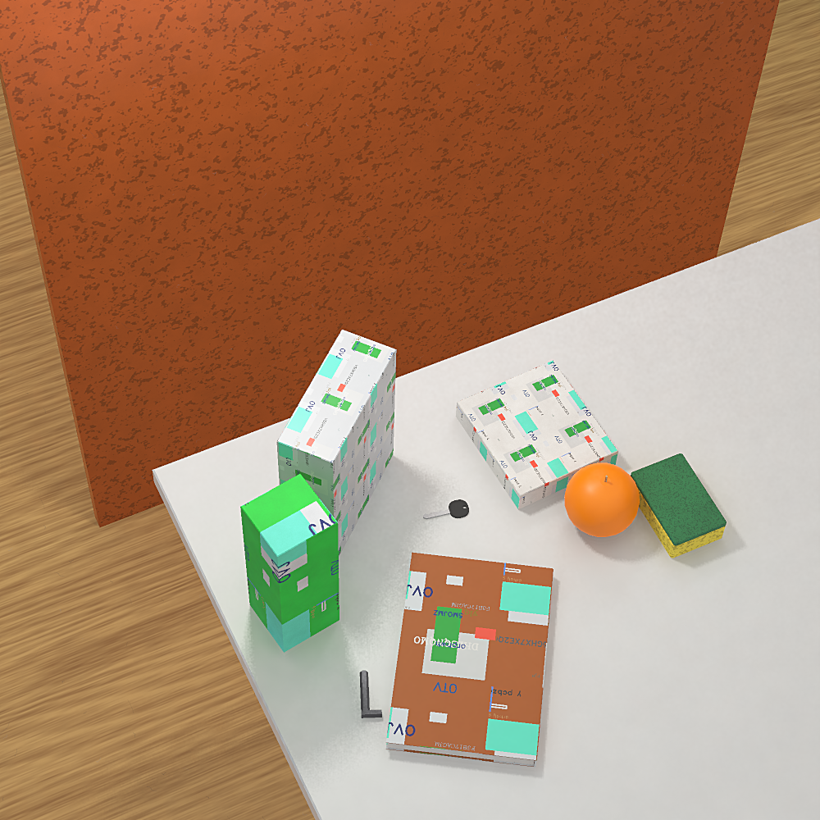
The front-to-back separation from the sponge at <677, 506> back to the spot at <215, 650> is 0.63 m.
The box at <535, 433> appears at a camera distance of 2.14 m.
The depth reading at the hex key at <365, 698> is 1.97 m.
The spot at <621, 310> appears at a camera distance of 2.28 m.
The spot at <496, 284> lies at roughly 2.79 m from the camera.
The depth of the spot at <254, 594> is 1.99 m.
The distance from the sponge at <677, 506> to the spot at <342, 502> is 0.37 m.
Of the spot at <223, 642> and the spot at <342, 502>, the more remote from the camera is the spot at <223, 642>.
